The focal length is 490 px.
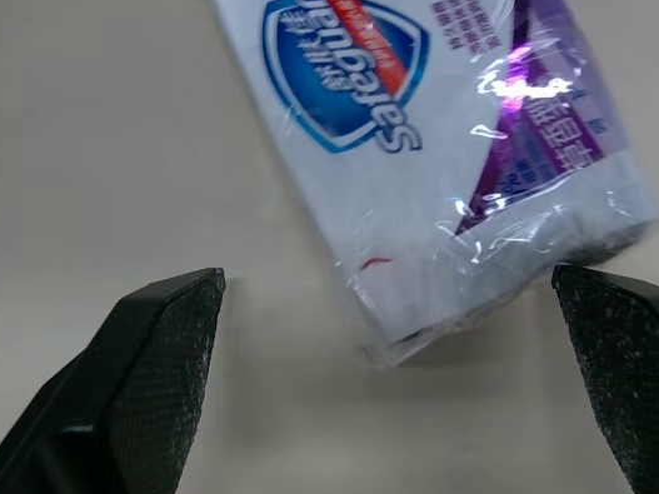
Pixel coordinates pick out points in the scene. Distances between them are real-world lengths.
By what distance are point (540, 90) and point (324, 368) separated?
72 millimetres

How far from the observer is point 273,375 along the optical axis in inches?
4.09

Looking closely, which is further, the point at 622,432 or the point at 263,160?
the point at 263,160

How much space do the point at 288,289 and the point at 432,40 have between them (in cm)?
6.2

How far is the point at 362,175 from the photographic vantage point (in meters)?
0.098

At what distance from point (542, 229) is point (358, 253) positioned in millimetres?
34

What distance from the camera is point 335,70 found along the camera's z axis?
0.104 meters

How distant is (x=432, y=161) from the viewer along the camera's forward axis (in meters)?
0.095

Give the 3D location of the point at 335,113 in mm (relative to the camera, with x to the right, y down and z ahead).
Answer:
(1, -28, 102)

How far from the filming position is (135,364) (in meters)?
0.064

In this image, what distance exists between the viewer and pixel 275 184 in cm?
11.4

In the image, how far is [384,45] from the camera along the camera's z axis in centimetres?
10.3

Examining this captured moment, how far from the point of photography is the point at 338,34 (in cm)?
10.5

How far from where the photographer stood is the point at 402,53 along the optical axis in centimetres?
10.2

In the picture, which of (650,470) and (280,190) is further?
(280,190)

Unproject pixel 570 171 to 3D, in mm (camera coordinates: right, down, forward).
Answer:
(45, -14, 90)

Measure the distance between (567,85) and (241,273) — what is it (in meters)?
0.078

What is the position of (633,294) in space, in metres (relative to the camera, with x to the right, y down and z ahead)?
(0.047, 0.007, 0.074)

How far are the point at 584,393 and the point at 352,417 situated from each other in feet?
0.156
